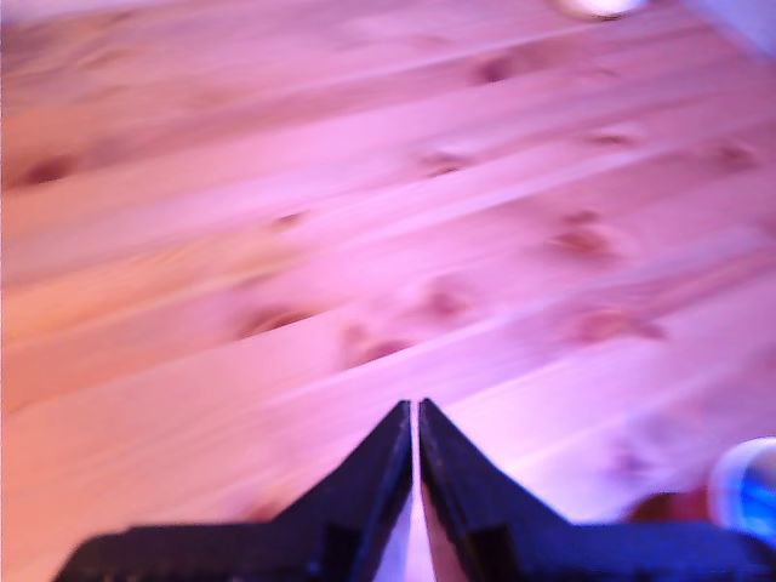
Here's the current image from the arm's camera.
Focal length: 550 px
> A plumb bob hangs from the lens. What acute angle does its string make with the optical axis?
34°
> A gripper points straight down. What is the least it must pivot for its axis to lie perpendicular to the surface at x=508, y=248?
0°
